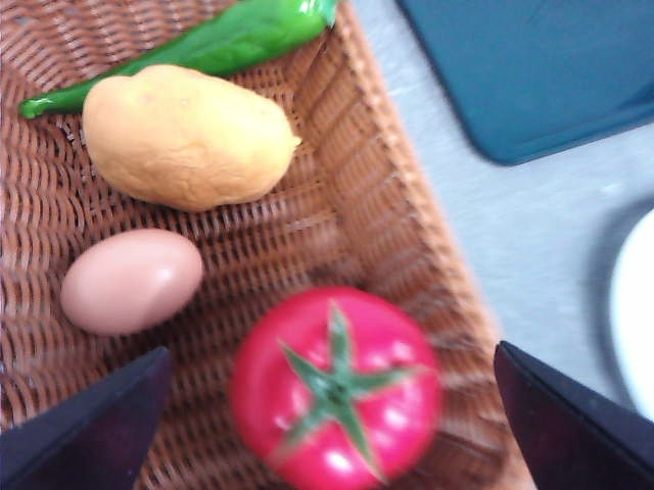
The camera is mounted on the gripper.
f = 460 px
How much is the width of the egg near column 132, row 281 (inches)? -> 1.7 in
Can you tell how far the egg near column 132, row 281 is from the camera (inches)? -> 7.9 in
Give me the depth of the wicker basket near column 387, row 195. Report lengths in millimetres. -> 222 mm
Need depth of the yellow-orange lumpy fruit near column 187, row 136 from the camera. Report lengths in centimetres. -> 20.1 cm
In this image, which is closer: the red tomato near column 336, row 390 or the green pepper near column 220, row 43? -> the red tomato
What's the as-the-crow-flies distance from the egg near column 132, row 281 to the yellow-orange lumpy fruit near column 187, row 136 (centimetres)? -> 6.7 cm
